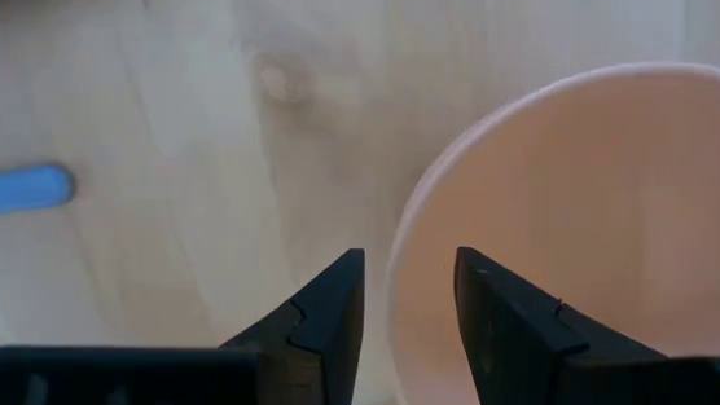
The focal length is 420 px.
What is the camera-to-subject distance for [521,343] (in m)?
0.07

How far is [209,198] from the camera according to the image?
0.19m

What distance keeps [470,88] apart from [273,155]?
92 millimetres

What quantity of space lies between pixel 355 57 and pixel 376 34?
13mm

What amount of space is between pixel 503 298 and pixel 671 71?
0.325 ft

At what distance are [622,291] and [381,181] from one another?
11.6cm

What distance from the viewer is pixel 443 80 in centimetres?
18.2

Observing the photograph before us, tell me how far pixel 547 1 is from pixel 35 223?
24.9 centimetres

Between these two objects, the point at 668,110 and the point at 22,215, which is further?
the point at 22,215

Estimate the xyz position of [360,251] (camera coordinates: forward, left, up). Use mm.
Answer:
(101, 0, -12)

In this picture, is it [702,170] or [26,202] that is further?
[26,202]

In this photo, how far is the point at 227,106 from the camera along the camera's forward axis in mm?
182

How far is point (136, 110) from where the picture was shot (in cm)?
18.2

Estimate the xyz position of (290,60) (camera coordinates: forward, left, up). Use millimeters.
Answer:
(178, 29, 61)

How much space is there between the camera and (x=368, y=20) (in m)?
0.17

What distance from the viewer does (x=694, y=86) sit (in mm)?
124

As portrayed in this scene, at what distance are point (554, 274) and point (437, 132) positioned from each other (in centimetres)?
8.3

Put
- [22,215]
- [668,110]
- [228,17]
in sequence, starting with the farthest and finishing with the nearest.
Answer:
1. [22,215]
2. [228,17]
3. [668,110]

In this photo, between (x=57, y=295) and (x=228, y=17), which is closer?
(x=228, y=17)

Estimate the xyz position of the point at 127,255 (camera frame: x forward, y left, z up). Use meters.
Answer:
(0.200, 0.110, -0.025)

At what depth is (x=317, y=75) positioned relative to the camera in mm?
180

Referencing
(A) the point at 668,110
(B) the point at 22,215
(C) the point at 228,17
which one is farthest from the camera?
(B) the point at 22,215

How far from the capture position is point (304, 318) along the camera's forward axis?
67mm
